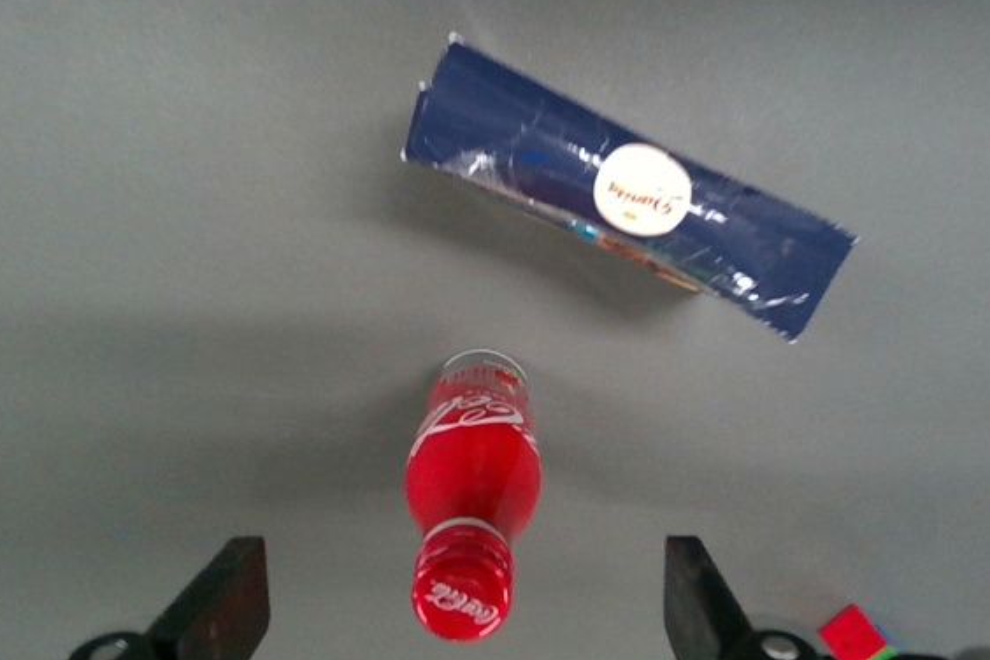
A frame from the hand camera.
- Find the left/right offset of the blue box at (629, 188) relative to the tips of the gripper.
(A) 51 mm to the left
(B) 51 mm to the right
- (B)
- how far forward along the gripper's pointing direction is the cube relative to the finger tips
(A) 201 mm
(B) 375 mm
- (A)
- Is the cube left or right of the gripper, and by how much?
(A) 206 mm to the right
(B) 206 mm to the left
- (A)
- What's the distance to the blue box from the camera position?
(A) 222 mm
(B) 121 mm
(C) 66 mm
(D) 407 mm
- (A)
- Distance of the bottle from the gripper fingertips?
(A) 14 mm
(B) 24 mm
(C) 40 mm
(D) 68 mm
- (D)
- In the wrist image, what vertical offset does the blue box have from the end effector's pointing axis?
(A) 86 mm down
(B) 86 mm up
- (B)
